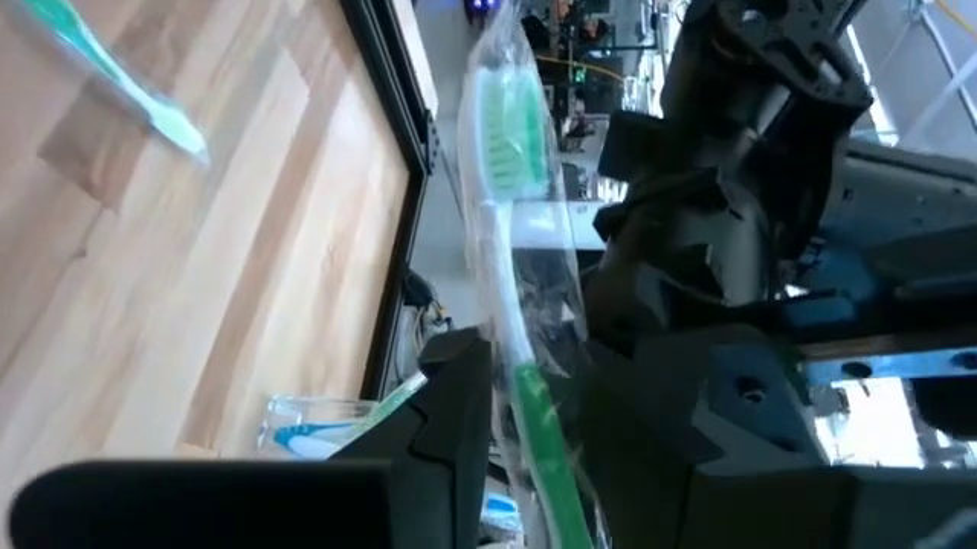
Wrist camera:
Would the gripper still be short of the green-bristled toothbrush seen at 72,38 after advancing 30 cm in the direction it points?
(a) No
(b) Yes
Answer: (a)
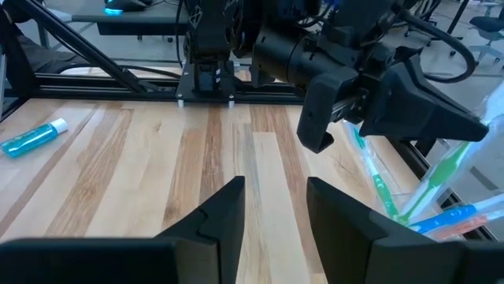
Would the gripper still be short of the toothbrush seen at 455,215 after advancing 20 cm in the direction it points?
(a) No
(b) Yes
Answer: (a)
